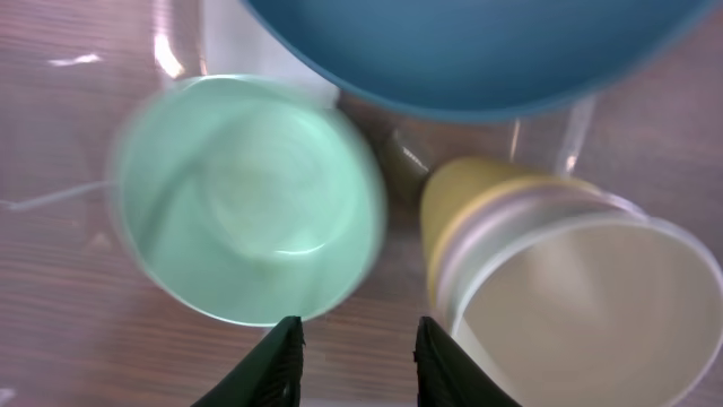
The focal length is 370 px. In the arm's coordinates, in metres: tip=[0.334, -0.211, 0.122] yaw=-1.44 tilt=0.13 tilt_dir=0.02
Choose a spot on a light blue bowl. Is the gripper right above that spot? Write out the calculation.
Light blue bowl: at (447, 60)
Going straight down, the gripper lands at: (357, 191)
Gap right in the picture ~ 0.041 m
Gap up in the picture ~ 0.072 m
Picture right, in the arm's axes = (cos(yaw), sin(yaw)) = (cos(-1.44), sin(-1.44)) = (0.130, -0.991)
Picture up, in the arm's axes = (-sin(yaw), cos(yaw)) = (0.991, 0.130)
Move = gap right * picture right + gap up * picture up = 0.041 * (0.130, -0.991) + 0.072 * (0.991, 0.130) = (0.077, -0.031) m
Goal = tip + move = (0.334, -0.211) + (0.077, -0.031) = (0.411, -0.242) m
Length of the move = sqrt(0.077**2 + (-0.031)**2) = 0.083 m
Lined up (within 0.02 m)? 0.083 >= 0.02, so no
